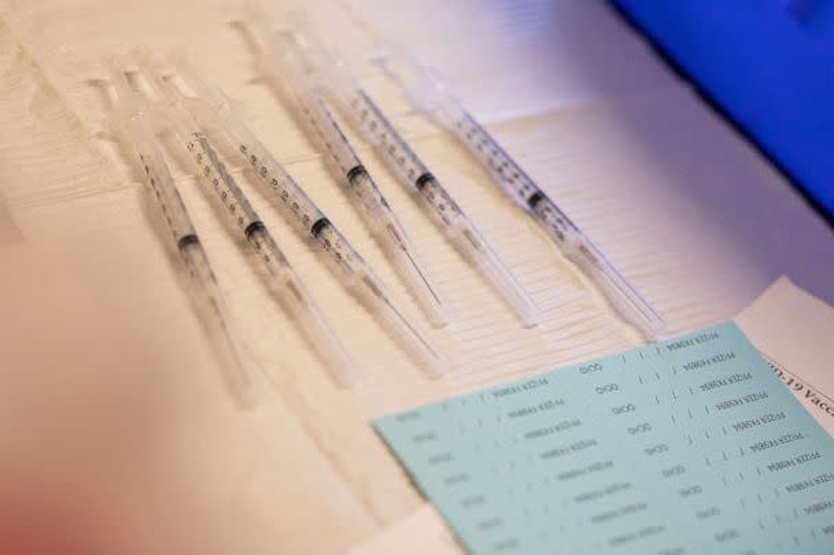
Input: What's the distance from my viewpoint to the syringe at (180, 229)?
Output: approx. 48.8 centimeters
